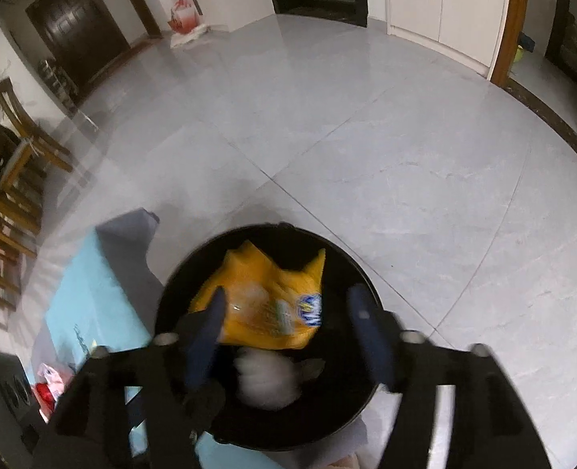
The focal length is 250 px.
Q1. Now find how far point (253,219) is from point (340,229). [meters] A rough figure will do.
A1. 0.24 m

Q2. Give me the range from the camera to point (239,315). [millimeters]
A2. 197 mm

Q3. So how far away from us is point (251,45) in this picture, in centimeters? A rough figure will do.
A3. 121 cm

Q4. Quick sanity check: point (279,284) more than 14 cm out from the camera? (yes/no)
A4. Yes

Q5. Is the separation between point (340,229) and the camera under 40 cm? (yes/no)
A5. No

